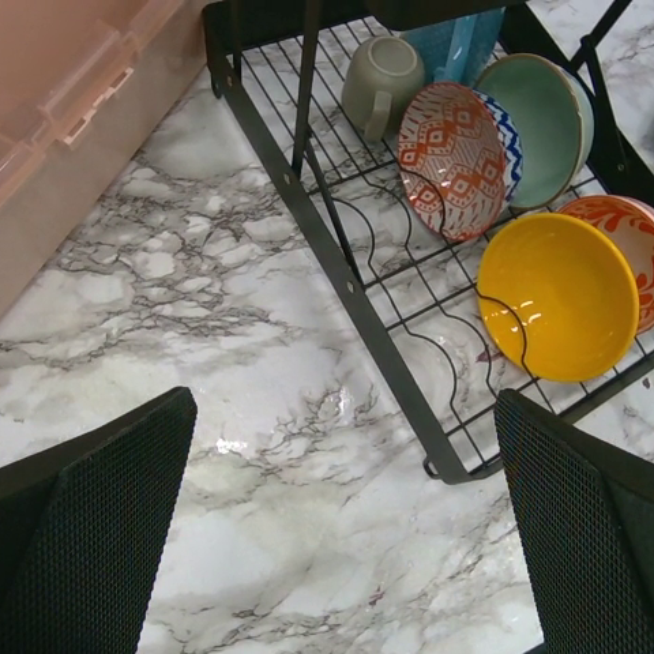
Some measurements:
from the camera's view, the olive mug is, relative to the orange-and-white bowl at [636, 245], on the left.
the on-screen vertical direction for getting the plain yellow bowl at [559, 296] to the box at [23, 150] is up
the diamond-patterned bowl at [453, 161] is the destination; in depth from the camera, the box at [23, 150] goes farther
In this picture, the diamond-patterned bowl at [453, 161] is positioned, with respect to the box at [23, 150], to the right.
